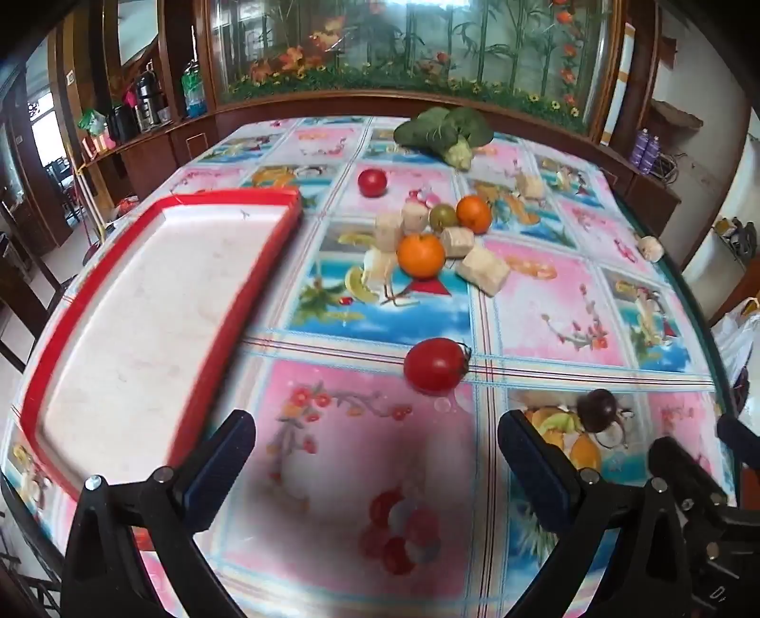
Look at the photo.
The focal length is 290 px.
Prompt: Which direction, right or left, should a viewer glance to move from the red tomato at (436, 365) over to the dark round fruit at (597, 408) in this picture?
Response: right

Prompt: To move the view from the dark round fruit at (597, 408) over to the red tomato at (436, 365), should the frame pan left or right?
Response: left

